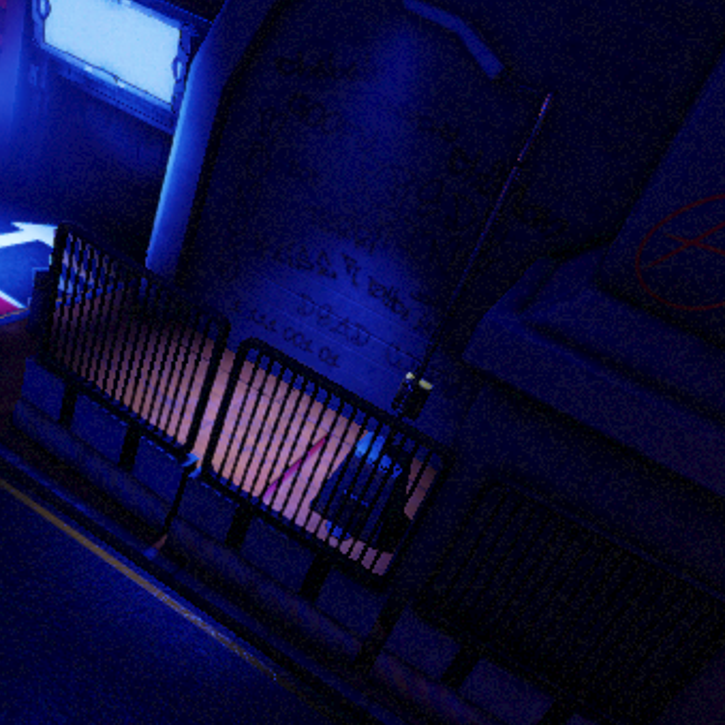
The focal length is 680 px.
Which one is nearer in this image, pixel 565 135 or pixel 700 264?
pixel 700 264

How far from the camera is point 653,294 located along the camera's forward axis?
20.6 ft

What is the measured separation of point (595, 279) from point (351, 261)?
464 cm

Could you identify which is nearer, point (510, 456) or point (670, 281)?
point (670, 281)

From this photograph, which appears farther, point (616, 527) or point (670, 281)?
point (616, 527)

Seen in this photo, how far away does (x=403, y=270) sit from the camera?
10.3m

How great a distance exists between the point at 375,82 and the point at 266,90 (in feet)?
5.81

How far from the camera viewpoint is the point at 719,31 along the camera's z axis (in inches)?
313

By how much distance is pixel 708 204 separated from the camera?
5891 mm

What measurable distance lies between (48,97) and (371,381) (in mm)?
9810

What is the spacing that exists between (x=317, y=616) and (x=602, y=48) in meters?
7.47

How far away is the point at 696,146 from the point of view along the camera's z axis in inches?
228

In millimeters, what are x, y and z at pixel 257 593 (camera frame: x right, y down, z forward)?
(-1160, 2530, 7479)

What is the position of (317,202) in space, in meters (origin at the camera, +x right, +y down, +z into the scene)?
(-0.71, -2.47, 10.52)

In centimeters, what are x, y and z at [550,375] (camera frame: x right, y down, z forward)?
(167, 11, 614)

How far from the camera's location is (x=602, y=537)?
5.98 m

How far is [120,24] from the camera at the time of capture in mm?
12454

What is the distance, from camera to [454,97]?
9.27 metres

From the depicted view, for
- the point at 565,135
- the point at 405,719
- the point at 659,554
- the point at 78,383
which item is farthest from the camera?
the point at 565,135

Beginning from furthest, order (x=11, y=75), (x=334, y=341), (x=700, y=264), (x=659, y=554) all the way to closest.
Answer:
(x=11, y=75) > (x=334, y=341) > (x=659, y=554) > (x=700, y=264)

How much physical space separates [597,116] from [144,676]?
8.24m

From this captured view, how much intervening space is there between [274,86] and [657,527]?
7.92 m

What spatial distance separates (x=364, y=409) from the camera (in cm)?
639
